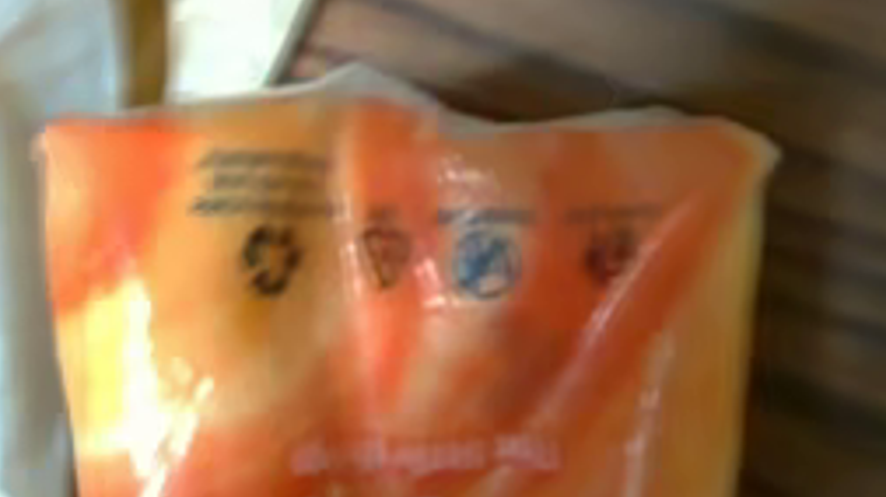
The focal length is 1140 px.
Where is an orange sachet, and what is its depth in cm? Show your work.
Pixel: (404, 302)
Edge pixels: (78, 458), (737, 458)
Apparent span = 737 − 78 = 659 px
True span ≈ 4.3 cm
Distance from the camera = focal length × true span / apparent span = 1140 × 4.3 / 659 = 7.4 cm
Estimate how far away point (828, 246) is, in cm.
10.8
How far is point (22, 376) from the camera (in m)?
0.11
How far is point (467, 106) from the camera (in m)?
0.12
